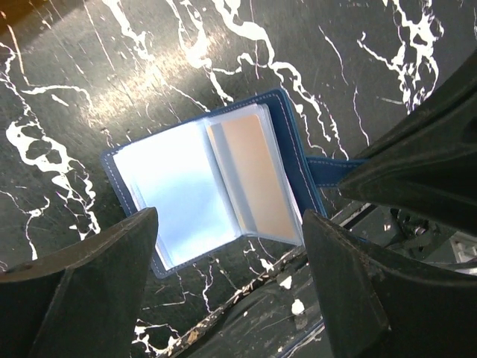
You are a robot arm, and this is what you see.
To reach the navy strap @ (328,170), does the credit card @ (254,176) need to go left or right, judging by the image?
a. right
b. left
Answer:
a
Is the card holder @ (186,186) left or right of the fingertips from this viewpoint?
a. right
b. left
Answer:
b
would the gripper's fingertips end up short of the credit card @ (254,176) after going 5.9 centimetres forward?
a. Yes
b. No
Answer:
b
